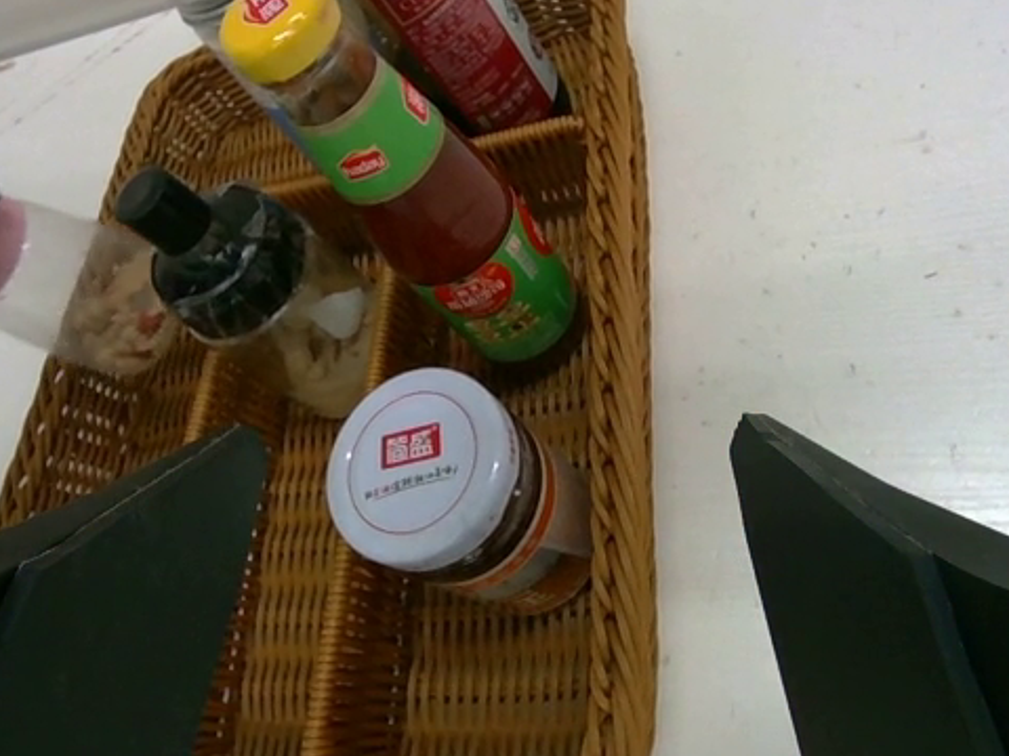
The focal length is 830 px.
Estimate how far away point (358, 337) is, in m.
0.348
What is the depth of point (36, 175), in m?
0.610
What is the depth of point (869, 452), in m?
0.300
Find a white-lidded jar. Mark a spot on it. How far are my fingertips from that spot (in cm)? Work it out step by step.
Where the fingertips would meet: at (495, 440), depth ~ 14.9 cm
White-lidded jar: at (446, 494), depth ~ 23.7 cm
Ahead = object depth - fingertip depth = 23.7 - 14.9 = 8.8 cm
Right of the fingertips ~ -1.7 cm
Down from the fingertips ~ 2.7 cm
Total distance = sqrt(ahead**2 + right**2 + down**2) = sqrt(8.8**2 + (-1.7)**2 + 2.7**2) = 9.4 cm
